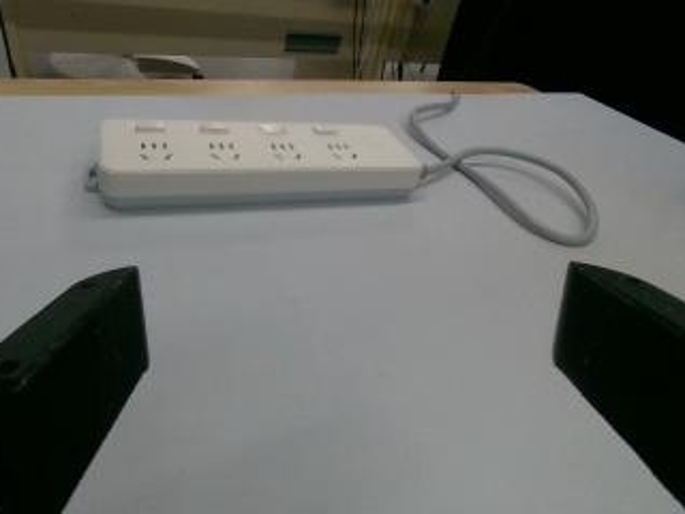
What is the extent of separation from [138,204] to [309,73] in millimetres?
1838

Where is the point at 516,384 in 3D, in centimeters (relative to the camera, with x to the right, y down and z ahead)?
(8.4, 6.2, 23.4)

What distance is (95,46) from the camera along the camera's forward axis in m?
1.266

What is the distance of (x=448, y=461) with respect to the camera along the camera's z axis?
19.2cm

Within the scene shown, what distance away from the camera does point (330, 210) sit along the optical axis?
32.0cm

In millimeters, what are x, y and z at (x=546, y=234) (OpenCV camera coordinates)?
(149, -17, 355)

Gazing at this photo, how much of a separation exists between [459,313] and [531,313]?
0.048 meters

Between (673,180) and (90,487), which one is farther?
(673,180)

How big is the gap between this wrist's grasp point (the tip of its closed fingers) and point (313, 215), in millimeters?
200

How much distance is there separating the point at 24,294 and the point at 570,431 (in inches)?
10.20

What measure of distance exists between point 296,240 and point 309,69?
183.3cm

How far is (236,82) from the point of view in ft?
1.745

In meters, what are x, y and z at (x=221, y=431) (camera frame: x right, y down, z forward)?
(-0.047, 0.068, 0.177)

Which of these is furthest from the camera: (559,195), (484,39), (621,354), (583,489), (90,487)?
(484,39)

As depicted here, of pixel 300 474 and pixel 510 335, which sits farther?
pixel 510 335

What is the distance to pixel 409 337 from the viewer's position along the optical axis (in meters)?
0.242

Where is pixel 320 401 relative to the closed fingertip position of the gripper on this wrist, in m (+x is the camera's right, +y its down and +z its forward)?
(-0.010, 0.054, 0.085)

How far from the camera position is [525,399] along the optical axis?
228 mm

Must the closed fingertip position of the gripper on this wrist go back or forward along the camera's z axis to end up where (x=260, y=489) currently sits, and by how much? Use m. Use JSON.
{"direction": "forward", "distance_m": 0.050}

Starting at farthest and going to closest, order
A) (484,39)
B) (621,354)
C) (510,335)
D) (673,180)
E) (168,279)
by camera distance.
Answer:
1. (484,39)
2. (673,180)
3. (510,335)
4. (168,279)
5. (621,354)

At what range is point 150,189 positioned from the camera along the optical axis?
0.855 ft

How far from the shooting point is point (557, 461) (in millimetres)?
204

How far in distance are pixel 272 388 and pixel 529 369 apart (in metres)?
0.133

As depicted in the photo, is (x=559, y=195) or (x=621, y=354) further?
(x=559, y=195)

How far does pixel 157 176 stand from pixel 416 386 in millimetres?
180

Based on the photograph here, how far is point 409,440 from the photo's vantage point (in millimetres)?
195

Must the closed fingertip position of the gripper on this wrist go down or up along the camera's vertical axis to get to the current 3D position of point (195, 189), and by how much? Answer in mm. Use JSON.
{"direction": "up", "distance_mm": 48}
